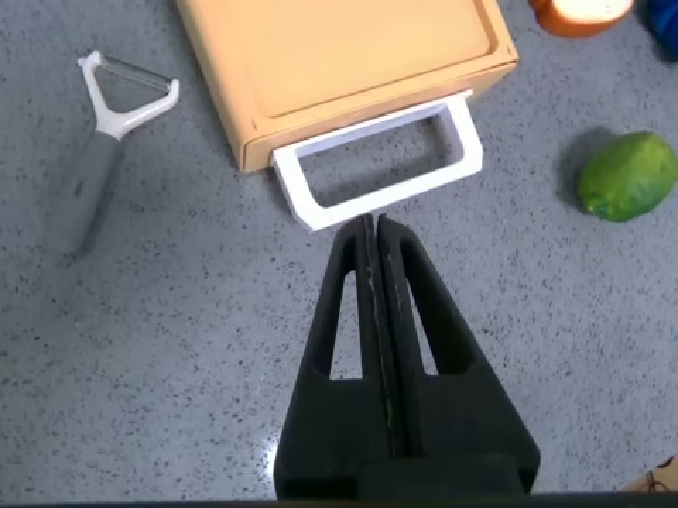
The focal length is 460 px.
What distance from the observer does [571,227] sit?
15.47 inches

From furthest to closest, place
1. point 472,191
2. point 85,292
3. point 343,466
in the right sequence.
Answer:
1. point 472,191
2. point 85,292
3. point 343,466

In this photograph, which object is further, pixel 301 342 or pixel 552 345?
pixel 552 345

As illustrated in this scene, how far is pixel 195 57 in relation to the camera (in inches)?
13.14

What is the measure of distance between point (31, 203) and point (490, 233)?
339 millimetres

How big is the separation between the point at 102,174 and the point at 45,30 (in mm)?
114

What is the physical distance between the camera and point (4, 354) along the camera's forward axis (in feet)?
0.955

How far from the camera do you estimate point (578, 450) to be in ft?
1.236

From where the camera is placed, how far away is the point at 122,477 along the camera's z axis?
30.0 centimetres

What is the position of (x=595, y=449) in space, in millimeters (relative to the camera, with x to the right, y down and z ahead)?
(215, 164, 380)

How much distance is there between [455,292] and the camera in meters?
0.364

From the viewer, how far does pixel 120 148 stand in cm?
31.2

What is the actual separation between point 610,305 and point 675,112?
7.91 inches

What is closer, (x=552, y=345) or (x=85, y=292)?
(x=85, y=292)

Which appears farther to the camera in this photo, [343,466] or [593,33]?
[593,33]

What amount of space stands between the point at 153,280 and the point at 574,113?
0.378m

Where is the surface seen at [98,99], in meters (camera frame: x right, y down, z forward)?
(-0.163, -0.105, 0.306)

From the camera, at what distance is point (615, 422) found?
1.269 ft

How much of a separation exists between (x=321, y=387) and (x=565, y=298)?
1.192 feet

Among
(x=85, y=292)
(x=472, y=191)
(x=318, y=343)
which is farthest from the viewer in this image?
(x=472, y=191)

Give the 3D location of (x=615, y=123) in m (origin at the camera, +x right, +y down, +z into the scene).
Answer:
(0.251, -0.119, 0.413)

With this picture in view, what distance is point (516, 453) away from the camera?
6.7cm

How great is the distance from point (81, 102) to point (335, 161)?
18.4cm
